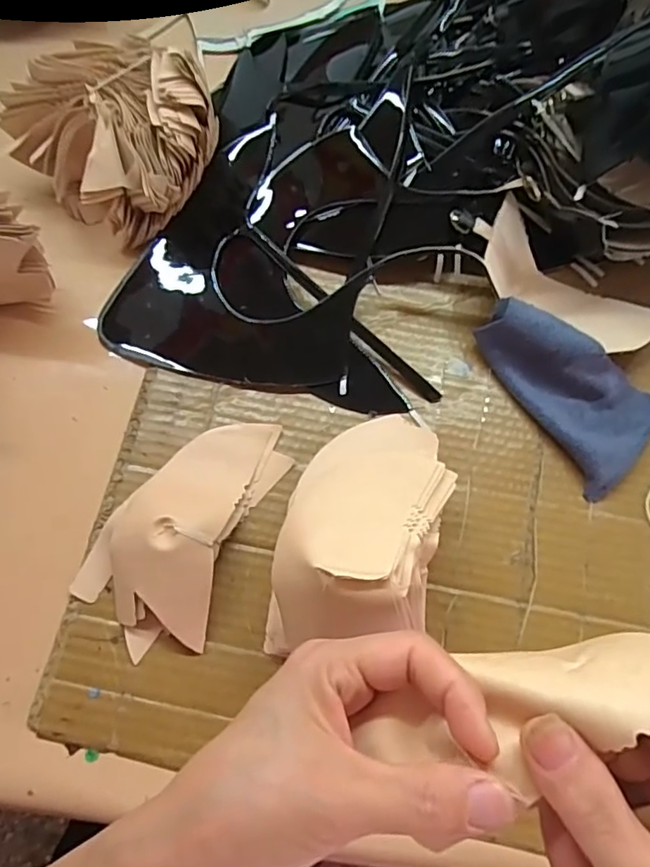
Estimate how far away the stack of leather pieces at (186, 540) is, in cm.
35.9
